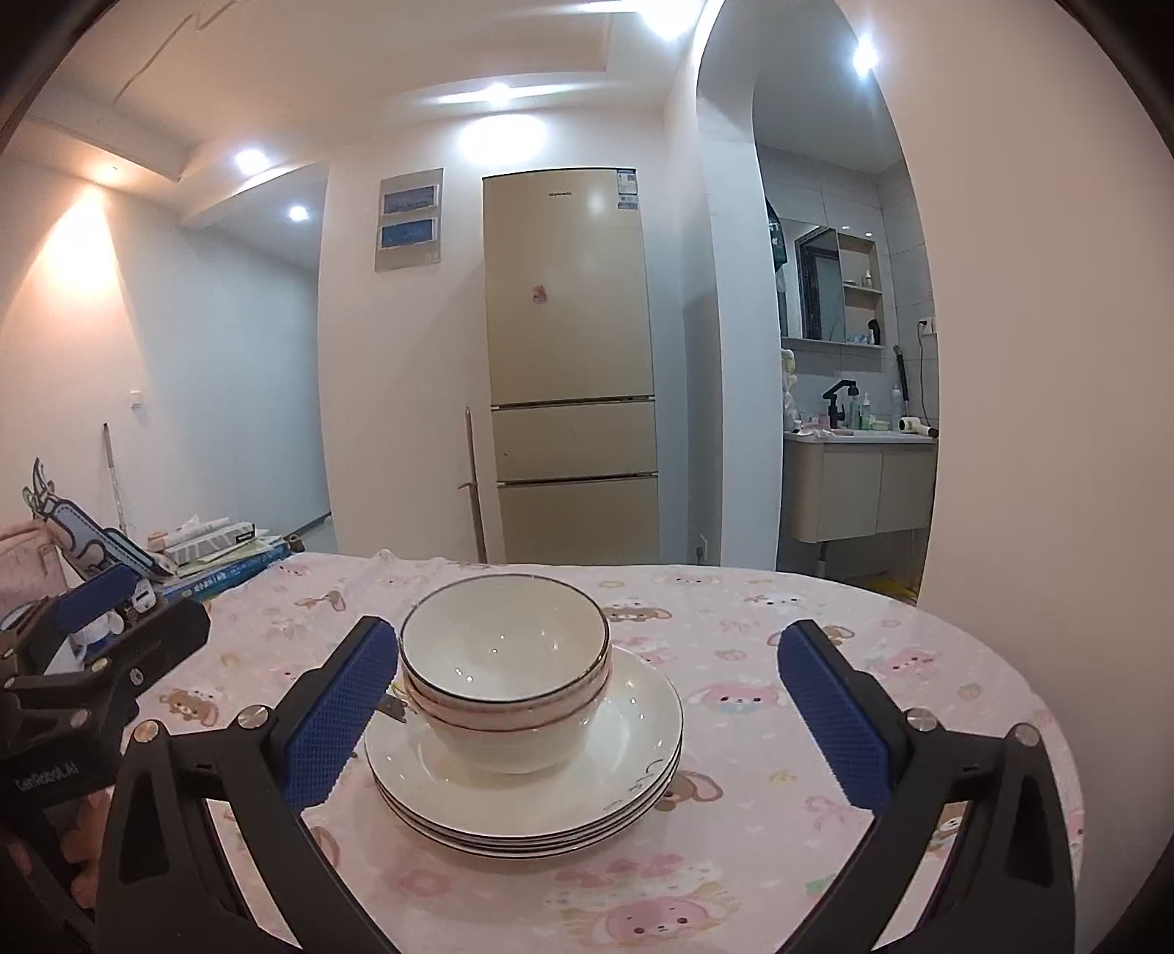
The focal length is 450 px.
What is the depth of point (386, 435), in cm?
186.3
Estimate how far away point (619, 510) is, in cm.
146.9
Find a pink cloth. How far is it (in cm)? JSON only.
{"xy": [752, 829], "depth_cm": 19.5}
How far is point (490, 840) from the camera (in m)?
0.162
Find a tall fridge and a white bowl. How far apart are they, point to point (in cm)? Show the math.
Tall fridge: pixel (572, 398), depth: about 139.6 cm
White bowl: pixel (507, 637), depth: about 26.7 cm
Gap across the image: about 37.8 cm
Depth gap = 139.6 - 26.7 = 112.9 cm
Straight-line distance = sqrt(gap across the image^2 + depth gap^2) = sqrt(37.8^2 + 112.9^2) = 119.1 cm
